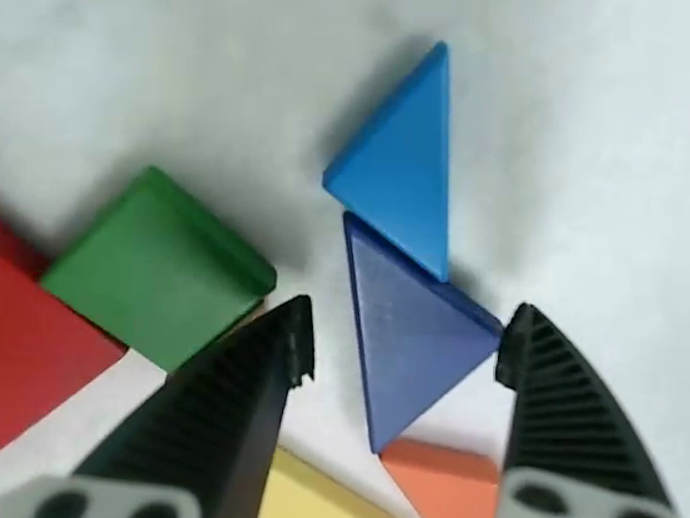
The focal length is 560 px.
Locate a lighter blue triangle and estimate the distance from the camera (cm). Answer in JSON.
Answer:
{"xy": [403, 166], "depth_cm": 11.3}

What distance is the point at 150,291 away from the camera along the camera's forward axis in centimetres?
12.1

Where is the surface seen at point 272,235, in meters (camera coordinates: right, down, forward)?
(-0.016, -0.005, 0.125)

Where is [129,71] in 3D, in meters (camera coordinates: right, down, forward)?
(-0.041, -0.035, 0.106)

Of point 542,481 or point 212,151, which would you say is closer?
point 542,481

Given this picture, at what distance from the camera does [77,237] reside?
0.387 feet

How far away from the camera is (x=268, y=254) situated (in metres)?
0.127

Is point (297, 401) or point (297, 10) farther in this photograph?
point (297, 401)

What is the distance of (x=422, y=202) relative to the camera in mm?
117

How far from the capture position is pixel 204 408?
9.6 cm

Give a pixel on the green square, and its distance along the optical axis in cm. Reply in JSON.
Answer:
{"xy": [157, 267], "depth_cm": 11.9}

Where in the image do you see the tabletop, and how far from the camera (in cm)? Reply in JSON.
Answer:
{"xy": [122, 56], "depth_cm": 10.5}

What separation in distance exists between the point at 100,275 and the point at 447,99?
0.079 m

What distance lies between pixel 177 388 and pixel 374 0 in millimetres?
79

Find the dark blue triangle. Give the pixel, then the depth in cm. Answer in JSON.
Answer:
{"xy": [416, 337], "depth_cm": 13.2}

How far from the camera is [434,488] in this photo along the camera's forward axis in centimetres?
15.5

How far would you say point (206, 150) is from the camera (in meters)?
0.114

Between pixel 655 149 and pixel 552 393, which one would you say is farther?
pixel 655 149

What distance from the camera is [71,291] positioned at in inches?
4.72

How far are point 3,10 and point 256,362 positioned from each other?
7.8cm

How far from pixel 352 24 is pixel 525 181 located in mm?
50
